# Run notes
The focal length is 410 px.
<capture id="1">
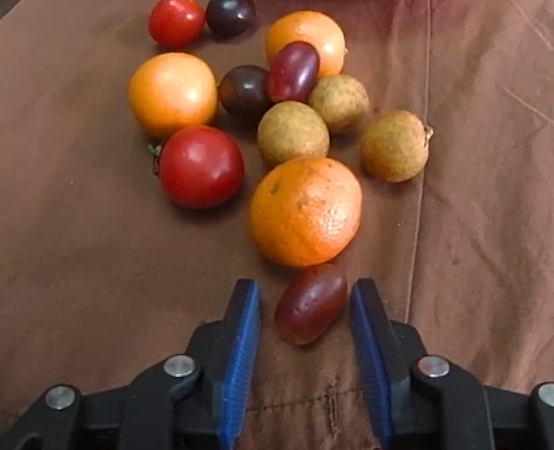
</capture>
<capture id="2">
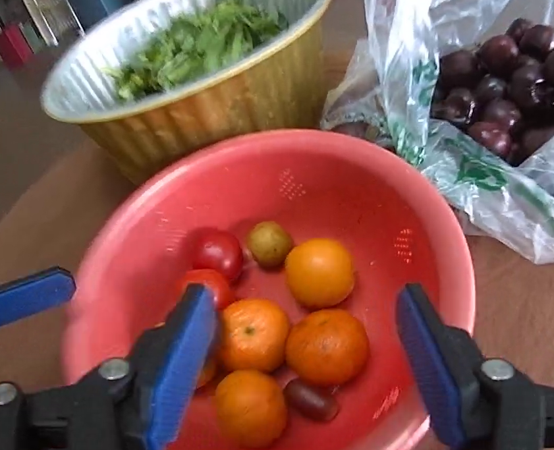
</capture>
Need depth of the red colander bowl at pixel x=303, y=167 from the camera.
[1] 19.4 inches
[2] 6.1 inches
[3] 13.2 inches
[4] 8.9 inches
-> 4
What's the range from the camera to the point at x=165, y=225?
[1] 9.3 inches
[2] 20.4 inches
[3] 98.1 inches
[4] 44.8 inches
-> 1
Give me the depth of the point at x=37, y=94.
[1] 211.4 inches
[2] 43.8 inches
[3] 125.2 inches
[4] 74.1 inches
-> 4
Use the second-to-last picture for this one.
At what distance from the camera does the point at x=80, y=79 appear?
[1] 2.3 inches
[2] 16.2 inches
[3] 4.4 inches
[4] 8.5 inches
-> 4
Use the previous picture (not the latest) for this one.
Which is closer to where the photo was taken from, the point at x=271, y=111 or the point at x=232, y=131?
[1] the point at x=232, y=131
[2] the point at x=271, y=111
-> 2
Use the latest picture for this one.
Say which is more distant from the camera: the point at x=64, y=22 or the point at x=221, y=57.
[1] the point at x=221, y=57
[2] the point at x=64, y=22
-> 2
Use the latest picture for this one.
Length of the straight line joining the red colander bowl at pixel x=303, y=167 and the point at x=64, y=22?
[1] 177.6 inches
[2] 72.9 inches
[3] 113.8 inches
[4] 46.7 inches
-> 3
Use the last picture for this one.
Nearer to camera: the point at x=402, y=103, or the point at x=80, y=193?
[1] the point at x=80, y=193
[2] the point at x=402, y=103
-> 2
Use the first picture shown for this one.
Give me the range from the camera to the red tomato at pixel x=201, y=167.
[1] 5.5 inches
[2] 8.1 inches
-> 1
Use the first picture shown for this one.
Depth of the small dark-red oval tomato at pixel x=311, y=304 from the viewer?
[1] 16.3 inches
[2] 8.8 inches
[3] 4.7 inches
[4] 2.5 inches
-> 3
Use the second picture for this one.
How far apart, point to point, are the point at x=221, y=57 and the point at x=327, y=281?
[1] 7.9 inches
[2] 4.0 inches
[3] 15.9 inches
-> 1
